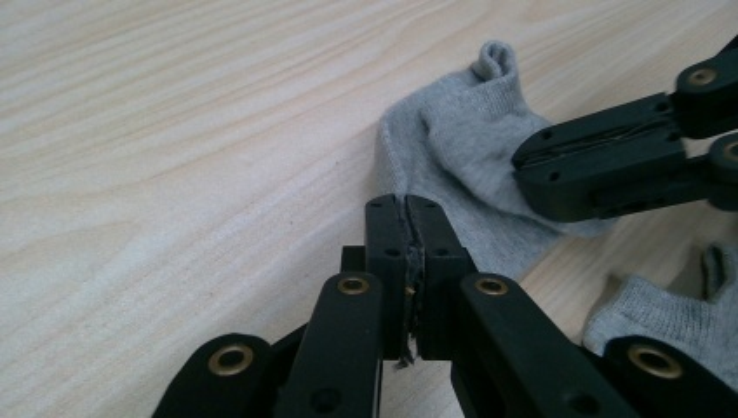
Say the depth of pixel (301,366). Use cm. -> 5.1 centimeters
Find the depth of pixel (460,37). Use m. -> 0.181 meters
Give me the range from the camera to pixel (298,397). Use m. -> 0.046 meters
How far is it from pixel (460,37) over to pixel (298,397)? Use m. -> 0.179 meters
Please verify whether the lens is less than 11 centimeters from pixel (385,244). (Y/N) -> Y
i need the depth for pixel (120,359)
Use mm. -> 100 millimeters
